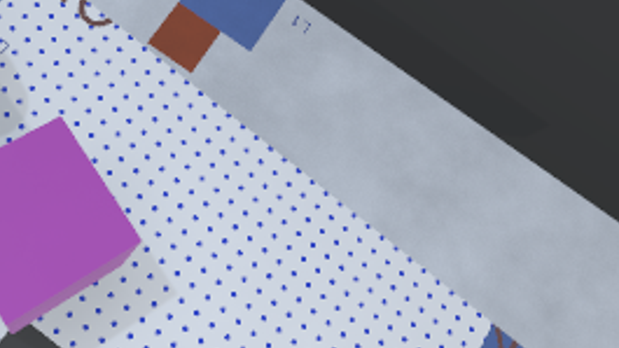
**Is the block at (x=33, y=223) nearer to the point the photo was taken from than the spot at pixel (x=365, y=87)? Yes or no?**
yes

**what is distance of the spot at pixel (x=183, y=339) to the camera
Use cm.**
24 cm

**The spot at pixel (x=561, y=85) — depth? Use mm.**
757 mm

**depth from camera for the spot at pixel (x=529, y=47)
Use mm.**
733 mm

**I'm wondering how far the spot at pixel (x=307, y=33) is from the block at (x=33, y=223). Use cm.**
18 cm

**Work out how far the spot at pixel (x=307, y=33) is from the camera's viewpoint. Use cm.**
31 cm

